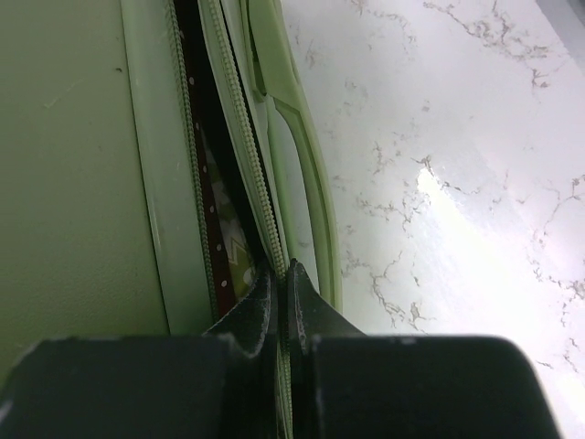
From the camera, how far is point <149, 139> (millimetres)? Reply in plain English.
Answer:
The depth is 132 mm.
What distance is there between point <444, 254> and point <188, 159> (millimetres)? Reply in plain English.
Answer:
About 168 mm apart.
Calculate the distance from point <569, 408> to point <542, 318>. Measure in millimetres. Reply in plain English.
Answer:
I get 62 mm.
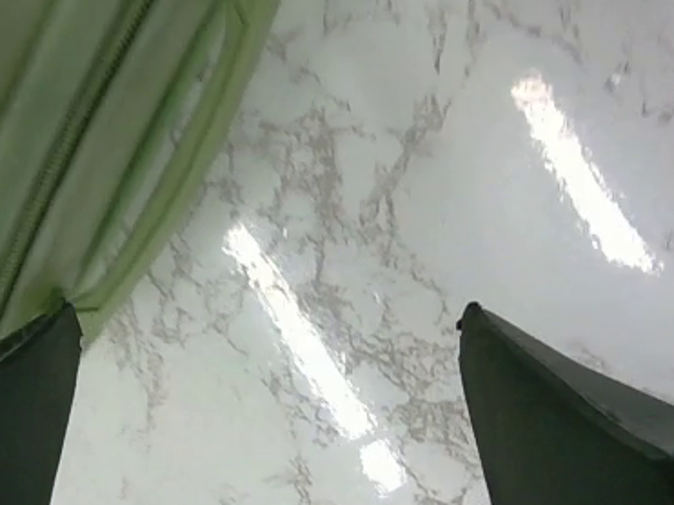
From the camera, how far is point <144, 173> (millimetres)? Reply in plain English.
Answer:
The depth is 298 mm.
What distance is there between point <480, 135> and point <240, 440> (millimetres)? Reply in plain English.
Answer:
About 175 mm apart.
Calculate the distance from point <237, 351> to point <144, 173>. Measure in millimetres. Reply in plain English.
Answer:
I get 90 mm.
